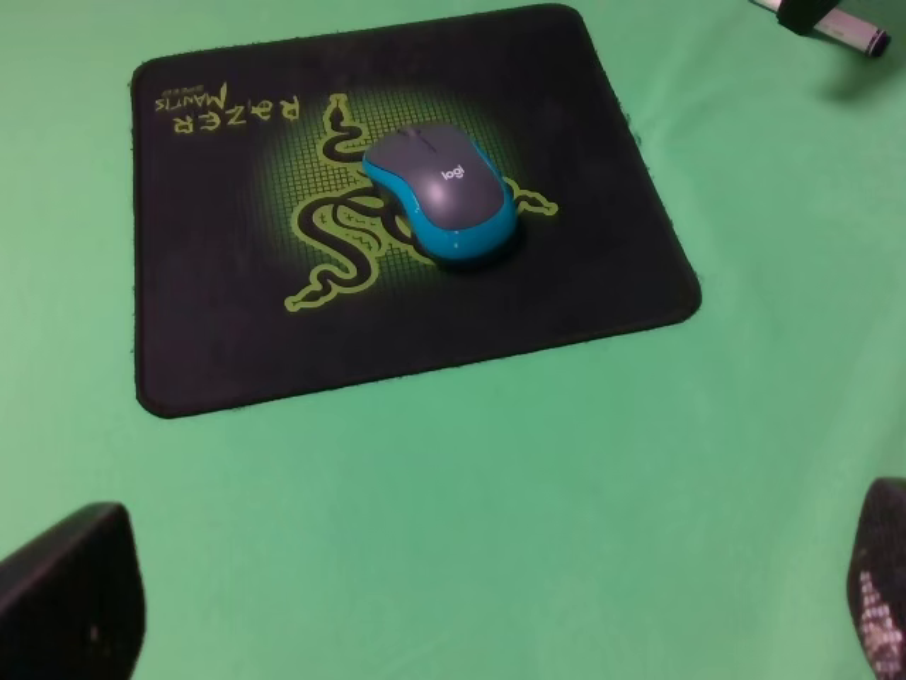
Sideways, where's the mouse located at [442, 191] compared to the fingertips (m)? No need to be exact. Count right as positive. -0.01
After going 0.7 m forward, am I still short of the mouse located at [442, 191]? Nope.
